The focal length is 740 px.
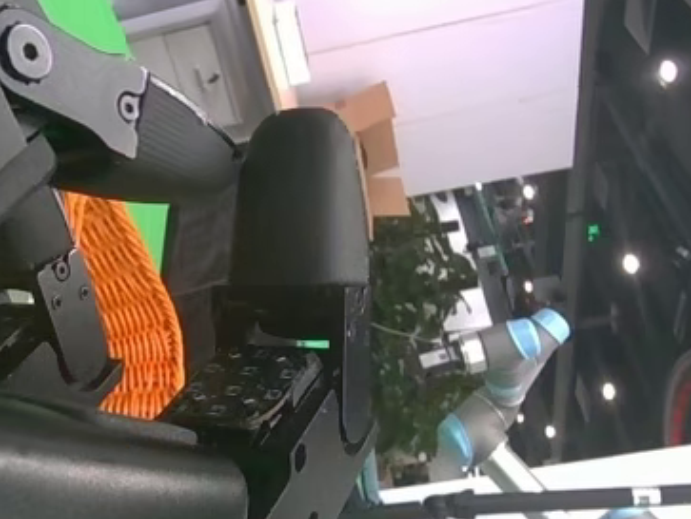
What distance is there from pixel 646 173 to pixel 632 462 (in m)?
3.494

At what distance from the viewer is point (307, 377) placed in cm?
11.6

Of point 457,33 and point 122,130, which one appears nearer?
point 122,130

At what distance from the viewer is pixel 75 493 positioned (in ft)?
0.210

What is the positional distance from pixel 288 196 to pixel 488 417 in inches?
63.66

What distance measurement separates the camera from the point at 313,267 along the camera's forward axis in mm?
123

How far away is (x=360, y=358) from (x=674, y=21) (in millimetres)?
4876

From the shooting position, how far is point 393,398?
420.8 centimetres

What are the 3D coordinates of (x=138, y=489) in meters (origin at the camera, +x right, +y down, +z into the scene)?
(-0.021, 0.023, 0.071)

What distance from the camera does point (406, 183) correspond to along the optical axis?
2.901 meters

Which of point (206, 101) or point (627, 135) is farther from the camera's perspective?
point (627, 135)

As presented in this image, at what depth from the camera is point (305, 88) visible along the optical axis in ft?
8.341

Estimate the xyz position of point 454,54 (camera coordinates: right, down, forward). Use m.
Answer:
(0.355, -0.685, 2.568)

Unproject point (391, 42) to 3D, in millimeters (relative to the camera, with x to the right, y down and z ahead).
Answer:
(142, -709, 2495)

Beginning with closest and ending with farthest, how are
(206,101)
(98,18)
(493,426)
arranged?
(98,18) → (493,426) → (206,101)

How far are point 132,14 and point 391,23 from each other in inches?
32.44

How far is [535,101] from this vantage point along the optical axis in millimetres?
2770

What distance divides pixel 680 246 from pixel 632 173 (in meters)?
0.629

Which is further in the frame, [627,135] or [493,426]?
[627,135]

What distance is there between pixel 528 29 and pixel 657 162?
277.3 cm

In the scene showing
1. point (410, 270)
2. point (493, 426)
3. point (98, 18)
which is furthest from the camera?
point (410, 270)

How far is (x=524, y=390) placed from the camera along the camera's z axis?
1519 millimetres

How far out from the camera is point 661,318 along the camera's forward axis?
531.0 centimetres
